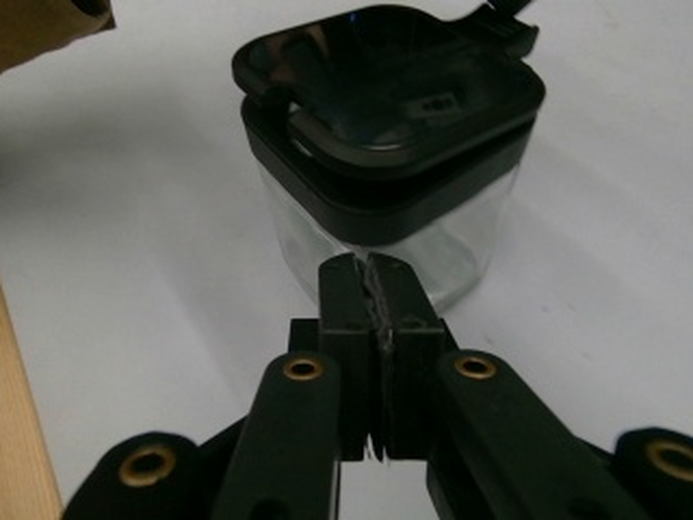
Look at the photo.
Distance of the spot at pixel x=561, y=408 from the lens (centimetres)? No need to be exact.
The camera is 17 centimetres from the spot at pixel x=561, y=408.
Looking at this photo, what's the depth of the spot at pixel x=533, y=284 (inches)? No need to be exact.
8 inches.
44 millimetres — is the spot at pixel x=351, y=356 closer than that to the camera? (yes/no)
no
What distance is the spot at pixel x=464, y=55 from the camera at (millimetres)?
The camera is 146 millimetres from the spot at pixel x=464, y=55.
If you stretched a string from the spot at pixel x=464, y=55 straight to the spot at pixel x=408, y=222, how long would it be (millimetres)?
Around 60 millimetres, point to point.
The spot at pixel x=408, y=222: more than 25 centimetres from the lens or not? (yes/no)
no
